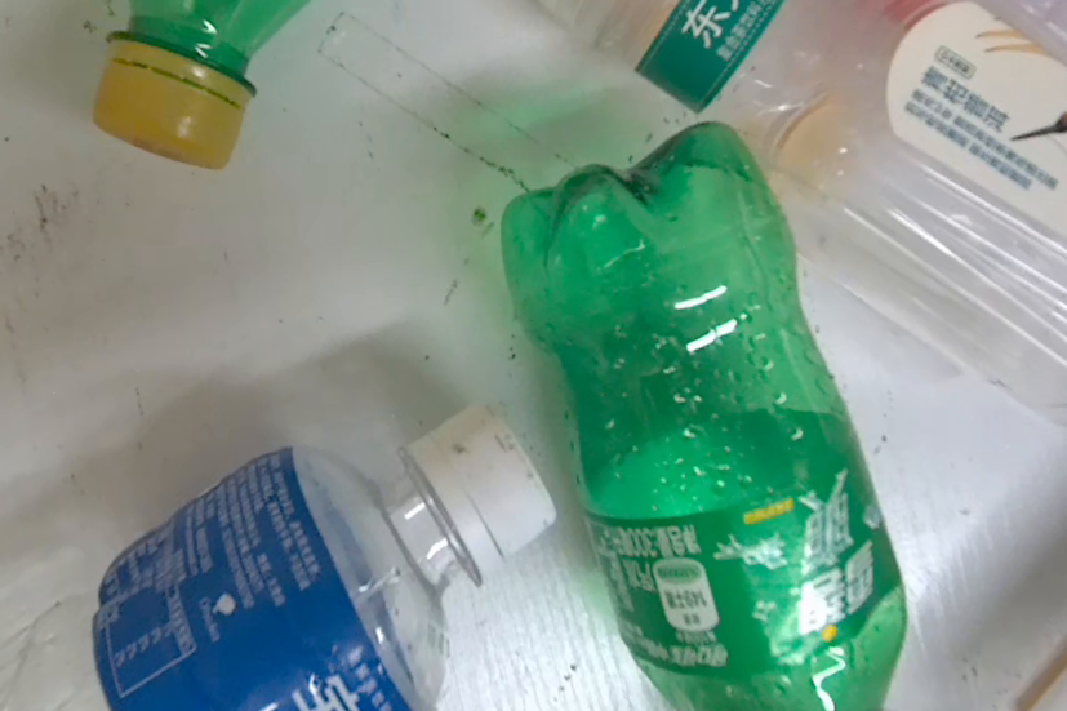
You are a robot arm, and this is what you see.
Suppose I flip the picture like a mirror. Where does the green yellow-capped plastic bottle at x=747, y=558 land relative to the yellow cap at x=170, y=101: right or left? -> left
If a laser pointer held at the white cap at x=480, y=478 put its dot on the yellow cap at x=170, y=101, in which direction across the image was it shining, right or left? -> left
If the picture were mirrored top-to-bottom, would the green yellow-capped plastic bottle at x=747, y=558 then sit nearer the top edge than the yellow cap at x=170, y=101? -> yes
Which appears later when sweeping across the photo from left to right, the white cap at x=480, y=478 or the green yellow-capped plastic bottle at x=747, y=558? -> the green yellow-capped plastic bottle
